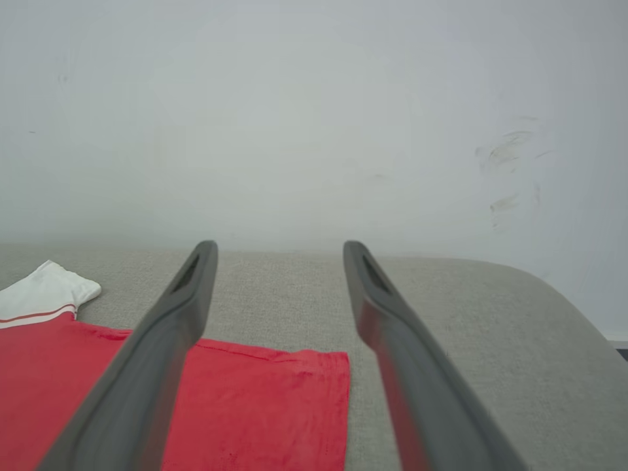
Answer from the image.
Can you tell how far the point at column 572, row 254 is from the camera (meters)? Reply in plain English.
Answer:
It's 0.615 meters away.
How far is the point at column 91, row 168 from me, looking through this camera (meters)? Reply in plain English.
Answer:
Around 0.574 meters.
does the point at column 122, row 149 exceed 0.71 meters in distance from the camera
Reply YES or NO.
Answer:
NO
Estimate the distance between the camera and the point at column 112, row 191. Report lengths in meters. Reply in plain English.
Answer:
Close to 0.595 meters.
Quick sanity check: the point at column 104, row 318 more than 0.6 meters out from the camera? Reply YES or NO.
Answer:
NO
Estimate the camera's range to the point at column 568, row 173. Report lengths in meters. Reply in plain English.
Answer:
0.546 meters, roughly.
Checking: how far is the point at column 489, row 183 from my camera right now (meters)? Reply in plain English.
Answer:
Looks like 0.561 meters.
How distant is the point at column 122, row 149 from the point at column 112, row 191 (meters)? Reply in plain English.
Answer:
Close to 0.096 meters.
